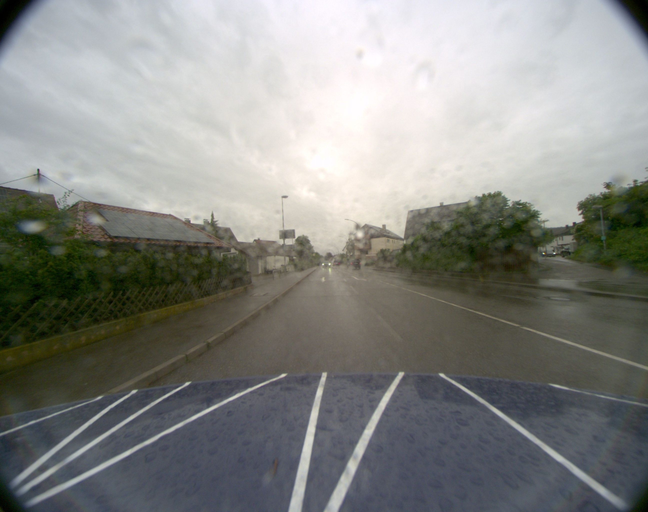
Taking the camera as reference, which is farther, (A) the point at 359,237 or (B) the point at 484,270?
(A) the point at 359,237

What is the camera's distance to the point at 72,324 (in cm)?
395

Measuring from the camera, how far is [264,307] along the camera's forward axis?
303 inches

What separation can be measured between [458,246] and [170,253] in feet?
62.1

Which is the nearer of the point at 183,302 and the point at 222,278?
the point at 183,302

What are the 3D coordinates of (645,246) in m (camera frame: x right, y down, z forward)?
(17.07, -0.64, 12.11)

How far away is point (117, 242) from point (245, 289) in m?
6.02

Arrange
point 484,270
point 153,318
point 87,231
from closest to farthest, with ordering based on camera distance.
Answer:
point 153,318 → point 87,231 → point 484,270

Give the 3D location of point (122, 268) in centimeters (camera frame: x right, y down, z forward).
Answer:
(-470, 22, 527)

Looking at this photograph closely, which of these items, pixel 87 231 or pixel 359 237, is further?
pixel 359 237

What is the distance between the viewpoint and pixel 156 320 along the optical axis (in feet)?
18.3

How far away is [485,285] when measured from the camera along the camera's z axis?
12.2m

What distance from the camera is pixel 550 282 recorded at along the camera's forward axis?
11088 mm

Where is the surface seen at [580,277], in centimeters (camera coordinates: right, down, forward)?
(1323, 96, 1181)

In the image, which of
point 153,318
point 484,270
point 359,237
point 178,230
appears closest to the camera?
point 153,318

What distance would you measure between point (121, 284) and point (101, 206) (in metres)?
11.8

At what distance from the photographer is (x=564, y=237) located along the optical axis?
58.6 m

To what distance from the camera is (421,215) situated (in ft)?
114

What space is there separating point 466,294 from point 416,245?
25.5 ft

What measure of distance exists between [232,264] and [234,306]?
324 centimetres

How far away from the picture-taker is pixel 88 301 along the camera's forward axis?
4.54 m

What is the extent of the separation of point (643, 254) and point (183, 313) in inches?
825

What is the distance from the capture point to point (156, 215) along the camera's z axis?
15396 millimetres
